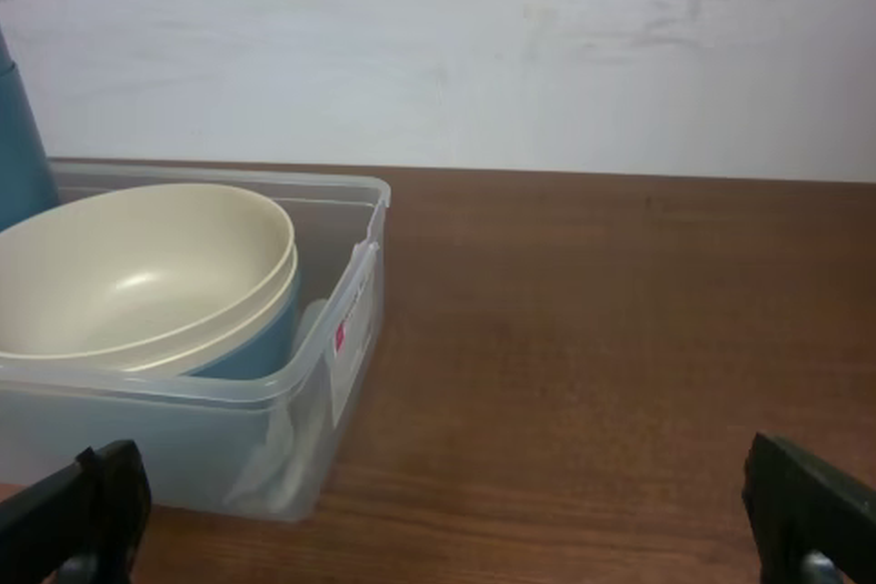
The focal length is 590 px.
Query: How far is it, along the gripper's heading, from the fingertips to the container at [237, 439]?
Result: 111 mm
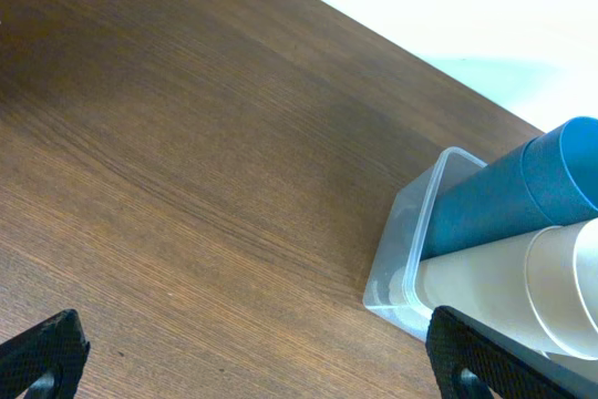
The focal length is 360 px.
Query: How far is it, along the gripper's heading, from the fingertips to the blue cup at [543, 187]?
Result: 173 mm
